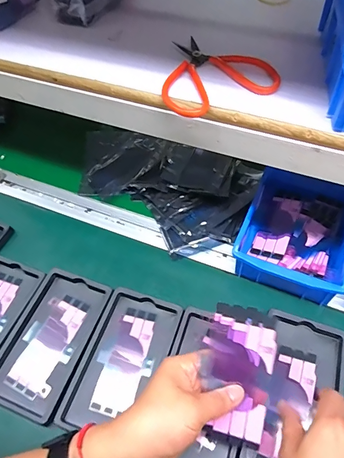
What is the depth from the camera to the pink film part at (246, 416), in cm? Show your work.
Edges: (249, 307), (227, 436)
Actual span parallel to the image plane ≈ 12.1 cm
Apparent span = √((249 − 227)² + (436 − 307)²) = 131 px
Focal length ≈ 360 px
Depth = focal length × actual span ÷ apparent span = 360 × 12.1 ÷ 131 = 33.3 cm
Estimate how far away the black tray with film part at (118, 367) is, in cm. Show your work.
Edges: (135, 293), (70, 428)
Actual span parallel to the image plane ≈ 17.3 cm
Apparent span = √((135 − 70)² + (428 − 293)²) = 150 px
Depth = focal length × actual span ÷ apparent span = 360 × 17.3 ÷ 150 = 41.5 cm
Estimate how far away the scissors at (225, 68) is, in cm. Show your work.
Edges: (163, 84), (280, 84)
Actual span parallel to the image plane ≈ 11.8 cm
Apparent span = 280 − 163 = 117 px
Depth = focal length × actual span ÷ apparent span = 360 × 11.8 ÷ 117 = 36.3 cm
